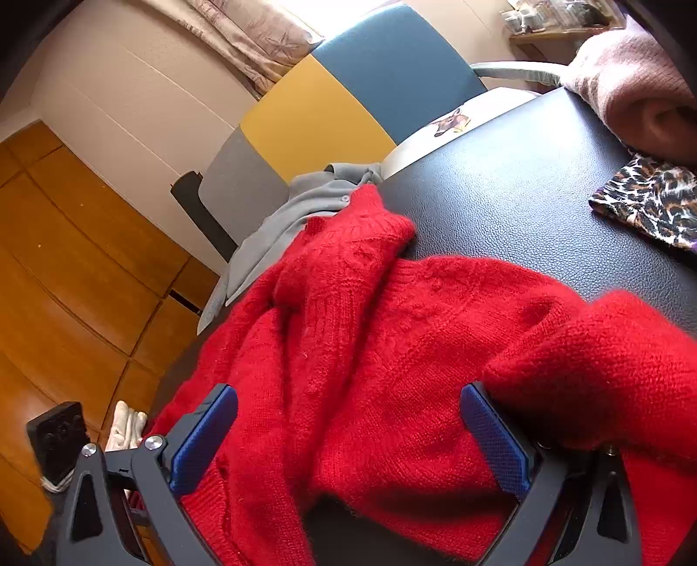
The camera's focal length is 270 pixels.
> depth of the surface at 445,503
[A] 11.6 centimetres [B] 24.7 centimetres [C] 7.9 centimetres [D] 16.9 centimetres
[C] 7.9 centimetres
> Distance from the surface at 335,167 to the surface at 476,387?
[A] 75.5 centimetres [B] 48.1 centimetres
[A] 75.5 centimetres
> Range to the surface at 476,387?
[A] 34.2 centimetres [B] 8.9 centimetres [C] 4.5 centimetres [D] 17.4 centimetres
[B] 8.9 centimetres
